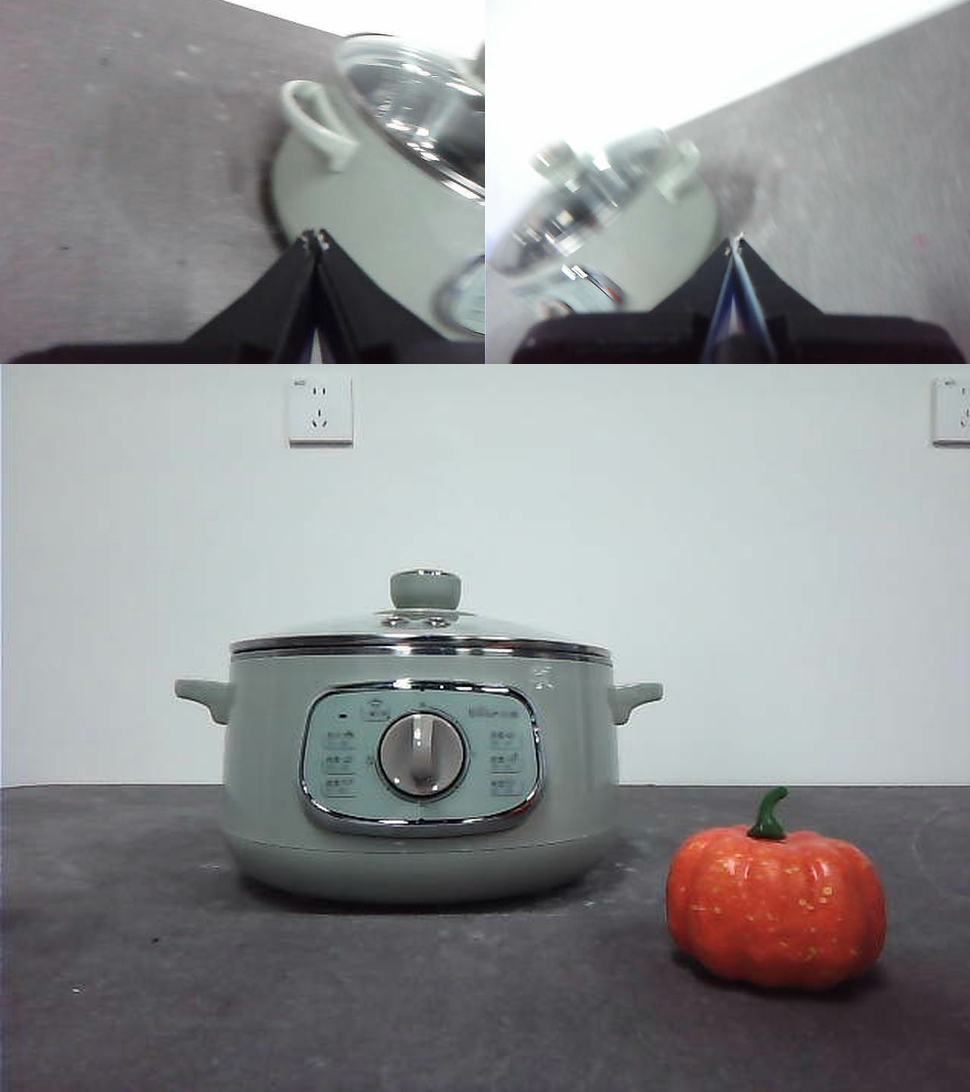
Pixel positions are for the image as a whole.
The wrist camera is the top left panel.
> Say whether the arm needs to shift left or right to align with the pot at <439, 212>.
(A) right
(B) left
A
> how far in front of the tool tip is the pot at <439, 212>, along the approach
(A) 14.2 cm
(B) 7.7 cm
A
